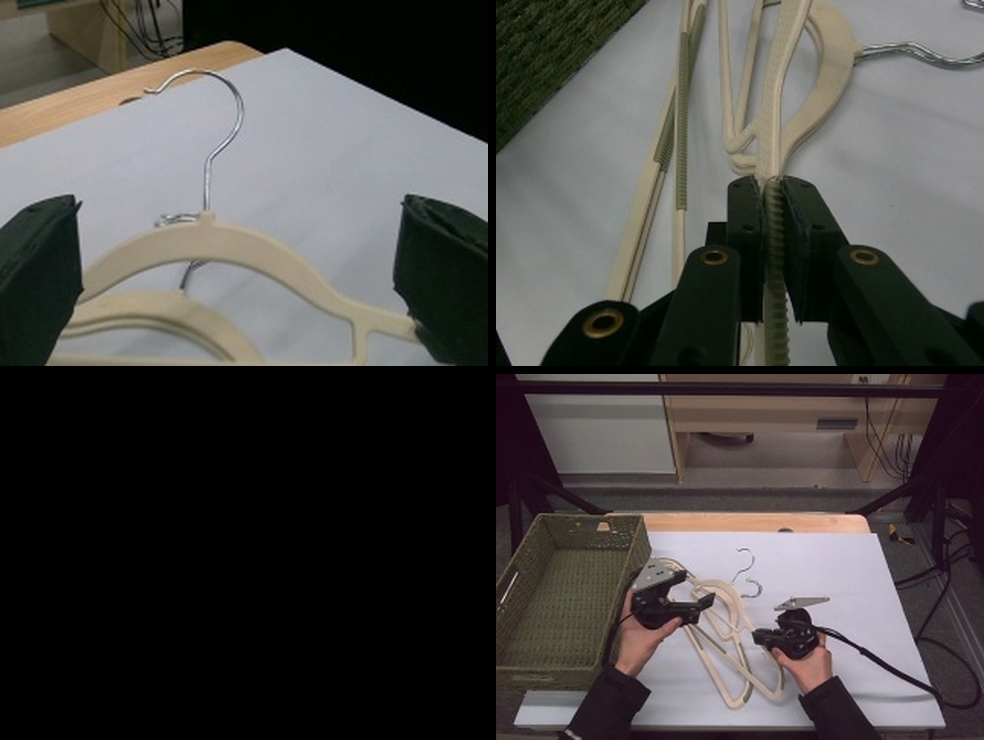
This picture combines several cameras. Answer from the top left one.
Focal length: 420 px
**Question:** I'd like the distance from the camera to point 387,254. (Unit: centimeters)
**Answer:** 34 cm.

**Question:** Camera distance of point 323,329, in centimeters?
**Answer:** 28 cm.

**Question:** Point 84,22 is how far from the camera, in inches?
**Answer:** 67 in.

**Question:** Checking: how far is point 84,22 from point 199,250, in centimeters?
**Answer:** 178 cm.

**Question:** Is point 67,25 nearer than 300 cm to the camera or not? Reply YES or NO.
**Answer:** YES.

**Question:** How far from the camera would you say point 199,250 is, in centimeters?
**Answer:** 20 cm.

